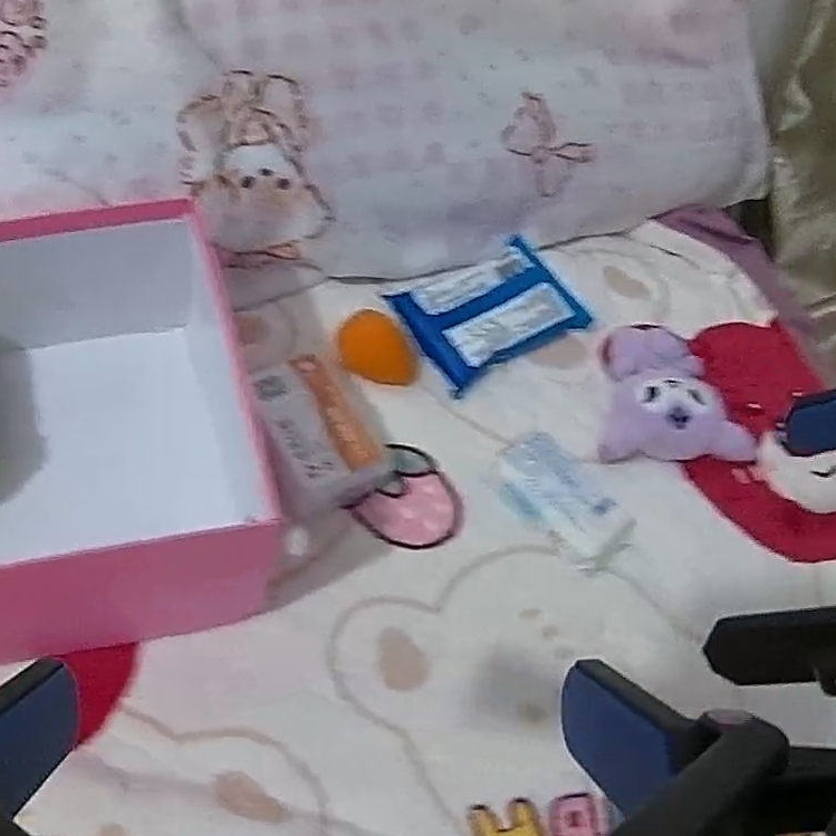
pixel of the blue pack: 487,313
purple plush position in the image: 665,402
length (the small white packet at 565,497): 90 millimeters
